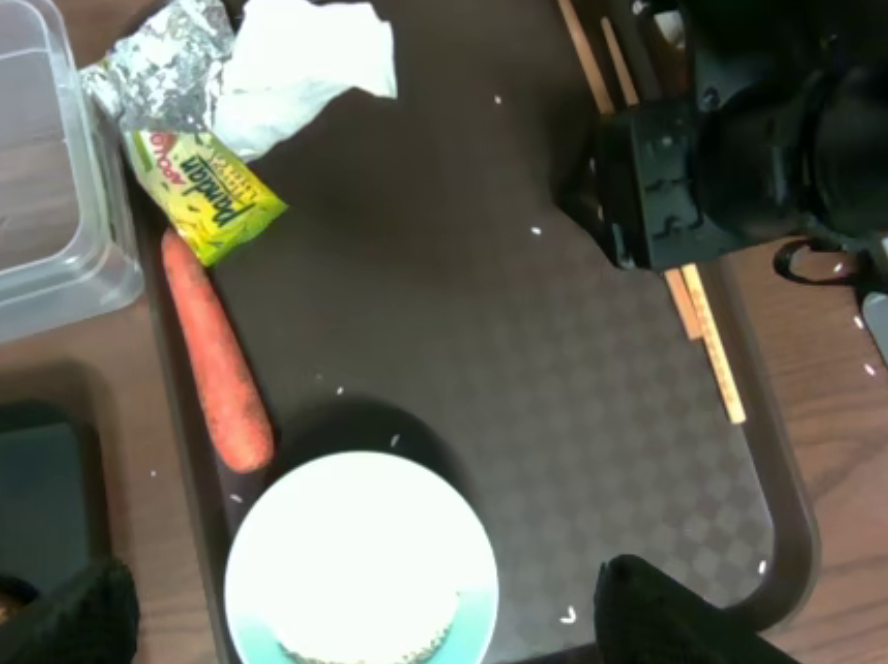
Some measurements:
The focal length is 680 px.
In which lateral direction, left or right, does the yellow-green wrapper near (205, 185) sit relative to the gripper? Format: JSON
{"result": "left"}

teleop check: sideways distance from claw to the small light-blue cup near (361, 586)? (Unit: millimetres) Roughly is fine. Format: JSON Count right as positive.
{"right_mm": -4}

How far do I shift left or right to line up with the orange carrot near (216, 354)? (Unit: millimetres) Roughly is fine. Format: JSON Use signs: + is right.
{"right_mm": -76}

